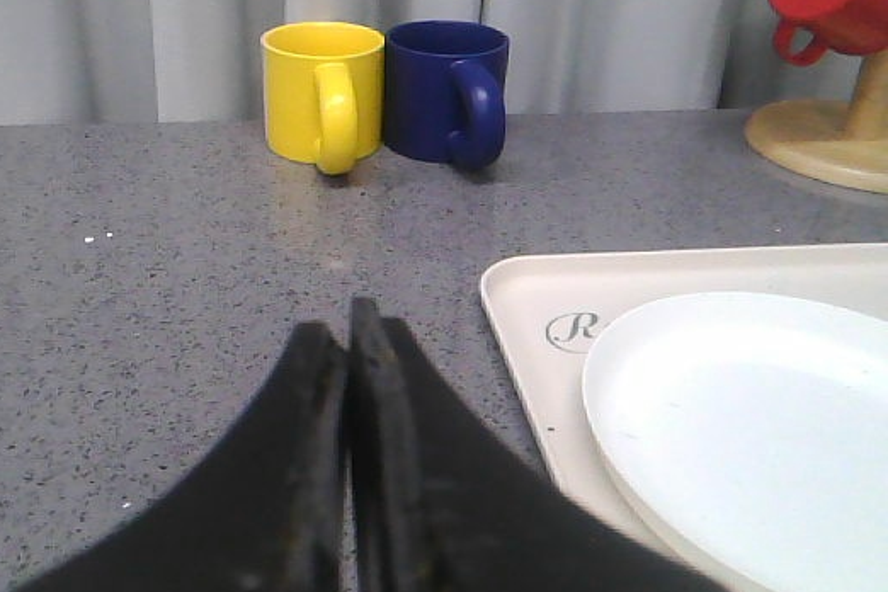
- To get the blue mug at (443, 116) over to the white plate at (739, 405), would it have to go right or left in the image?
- Right
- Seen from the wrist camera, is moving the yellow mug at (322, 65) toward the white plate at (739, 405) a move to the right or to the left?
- Right
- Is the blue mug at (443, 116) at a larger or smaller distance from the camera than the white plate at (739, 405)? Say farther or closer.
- Farther
